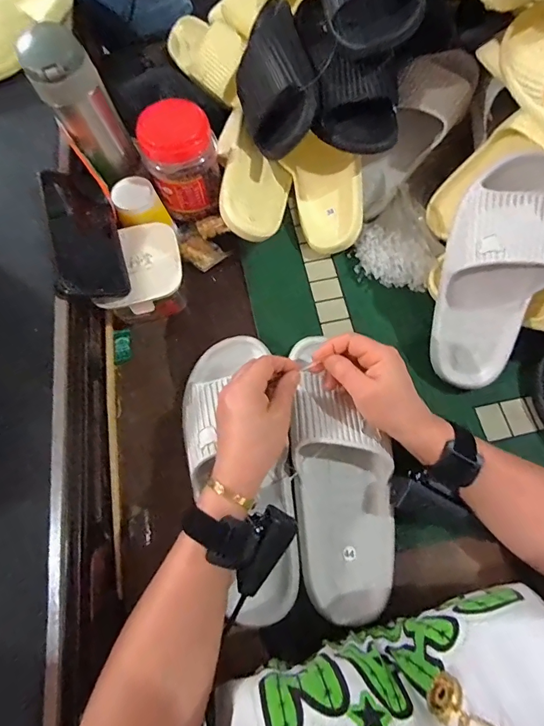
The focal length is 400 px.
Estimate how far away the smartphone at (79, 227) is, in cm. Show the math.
Opposite edges: (73, 173), (93, 300)
True size across the view ~ 14.9 cm
Size in pixels = sqrt((93 - 73)**2 + (300 - 173)**2) = 129 px
Depth = focal length * true size / size in pixels = 400 * 14.9 / 129 = 46.2 cm
